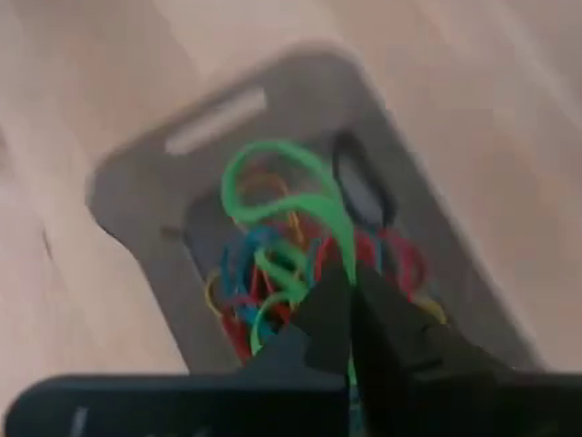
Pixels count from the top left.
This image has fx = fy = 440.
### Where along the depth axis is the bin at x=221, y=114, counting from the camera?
28.6 cm

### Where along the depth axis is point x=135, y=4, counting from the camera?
31.2 cm

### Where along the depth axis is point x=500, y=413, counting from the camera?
3.7 cm

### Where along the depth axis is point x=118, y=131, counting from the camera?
29.7 cm

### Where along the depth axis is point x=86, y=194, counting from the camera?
29.3 cm

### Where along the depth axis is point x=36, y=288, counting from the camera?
28.8 cm

